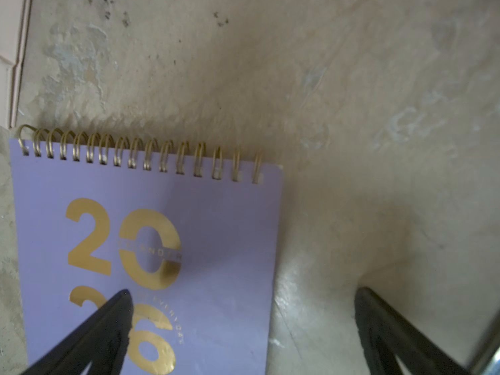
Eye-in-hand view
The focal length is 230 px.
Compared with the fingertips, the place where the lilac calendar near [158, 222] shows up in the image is higher.
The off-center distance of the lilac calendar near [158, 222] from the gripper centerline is 4 cm left.
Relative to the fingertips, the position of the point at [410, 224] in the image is higher.
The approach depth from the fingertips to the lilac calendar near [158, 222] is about 3 cm.
